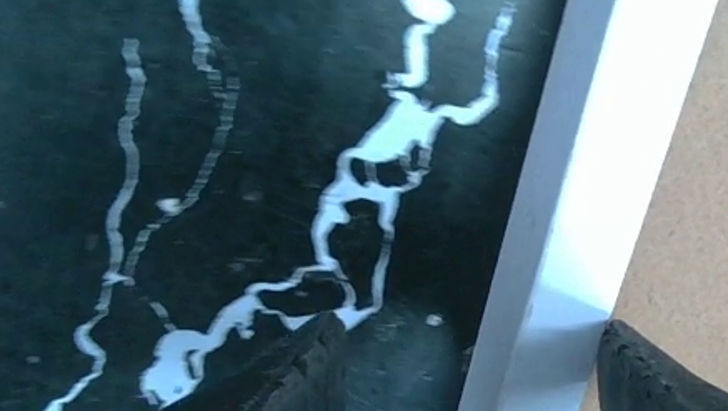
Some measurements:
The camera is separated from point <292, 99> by 0.145 m.
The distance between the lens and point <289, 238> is 0.155 m.
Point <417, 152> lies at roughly 0.150 m from the camera.
